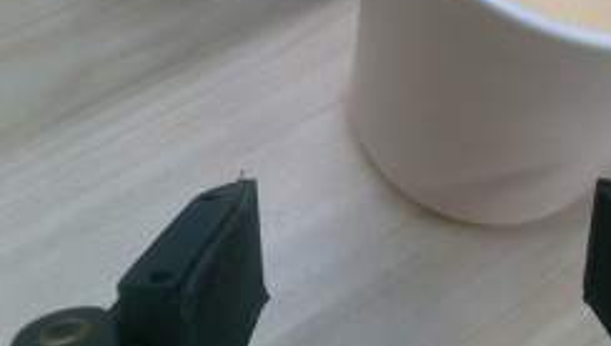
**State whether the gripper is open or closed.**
The gripper is open, with its two fingers spread apart.

**Judging from the image, how far is point column 334, row 33 from the mug located at column 542, row 46, in centimeters? A rough figure will do.**
Roughly 11 centimetres in a straight line.

**So how far away from us is point column 299, row 174 in this picture, in centimeters? A rough figure will do.**
17 centimetres or so.

**point column 334, row 33 or point column 169, row 324 nearer to camera**
Going with point column 169, row 324.

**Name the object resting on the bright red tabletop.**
The tabletop is pale wood, not red; a cup is on it.

**Does point column 549, row 36 lie beyond 10 centimetres of the camera? Yes or no?**
no

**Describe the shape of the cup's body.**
Rounded, roughly cylindrical

